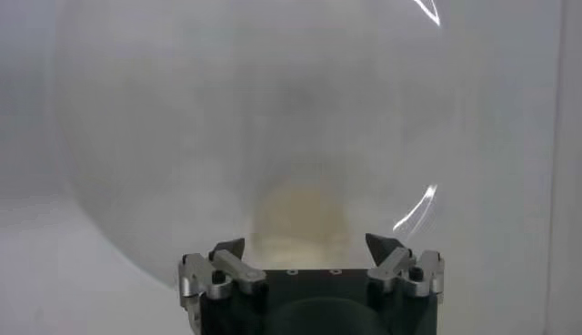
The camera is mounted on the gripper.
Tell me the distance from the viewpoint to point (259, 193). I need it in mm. 248mm.
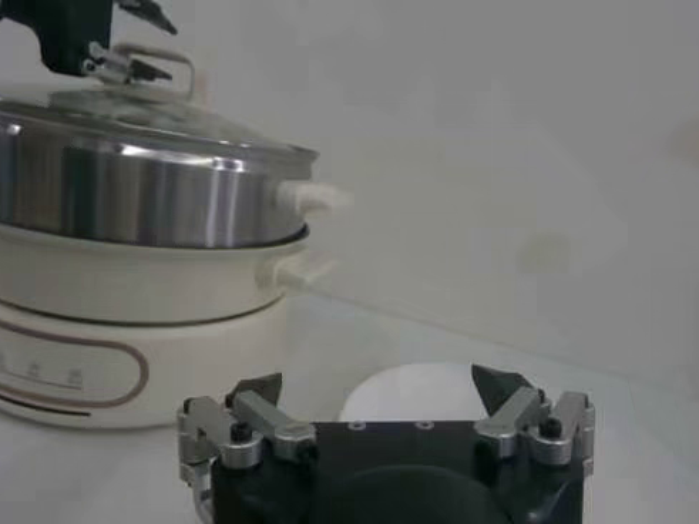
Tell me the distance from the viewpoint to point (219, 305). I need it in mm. 353mm.
